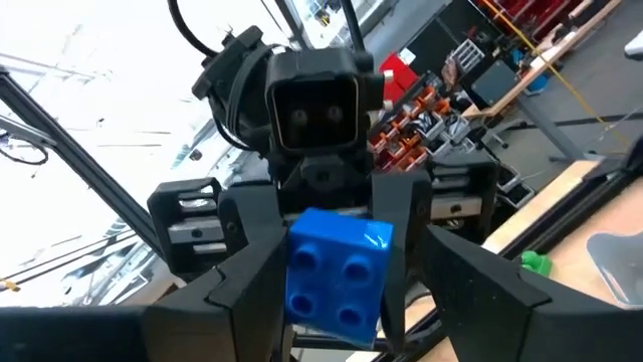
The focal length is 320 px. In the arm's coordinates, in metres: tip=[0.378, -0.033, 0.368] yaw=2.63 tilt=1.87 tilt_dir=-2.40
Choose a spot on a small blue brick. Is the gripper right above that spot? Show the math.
Small blue brick: at (340, 247)
Spot straight below the gripper: (354, 237)
Offset right in the image ≈ -0.005 m
Offset up in the image ≈ -0.008 m
Image right, in the arm's axes = (cos(yaw), sin(yaw)) = (cos(2.63), sin(2.63)) = (-0.872, 0.490)
Image up, in the arm's axes = (-sin(yaw), cos(yaw)) = (-0.490, -0.872)
Move = offset right × image right + offset up × image up = -0.005 × (-0.872, 0.490) + (-0.008) × (-0.490, -0.872) = (0.008, 0.005) m
Target = tip + move = (0.378, -0.033) + (0.008, 0.005) = (0.386, -0.028) m
Distance to move = √(0.008² + 0.005²) = 0.009 m
Lined up (within 0.02 m)? 0.009 < 0.02, so yes
